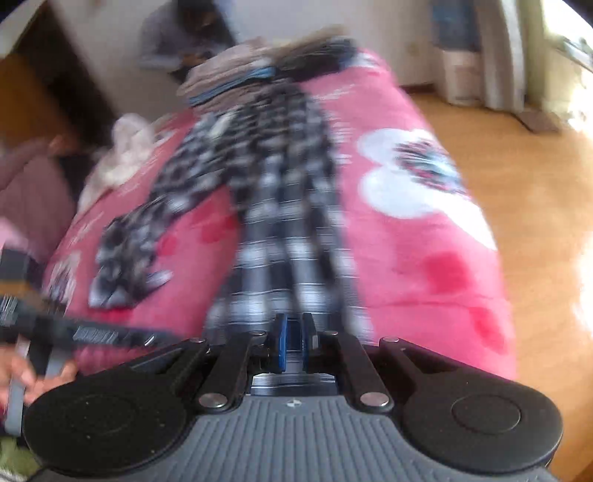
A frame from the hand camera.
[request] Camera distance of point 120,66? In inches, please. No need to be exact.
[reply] Roughly 60 in from the viewpoint.
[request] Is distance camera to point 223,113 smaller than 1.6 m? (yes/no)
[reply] yes
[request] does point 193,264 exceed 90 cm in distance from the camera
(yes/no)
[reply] no
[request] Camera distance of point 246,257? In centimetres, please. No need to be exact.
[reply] It's 31 cm away.
